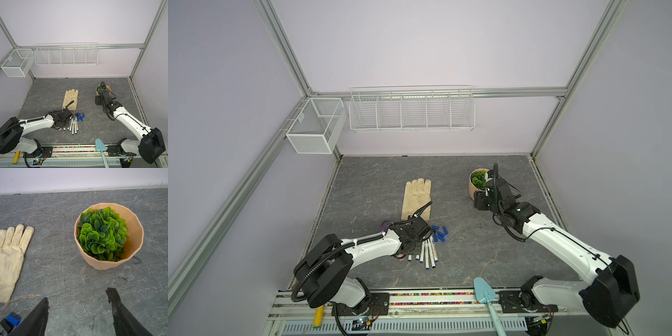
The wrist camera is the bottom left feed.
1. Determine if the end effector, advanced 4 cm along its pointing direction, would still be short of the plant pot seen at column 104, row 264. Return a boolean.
true
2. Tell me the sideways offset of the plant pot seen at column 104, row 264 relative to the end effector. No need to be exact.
From here, 2 in to the right.
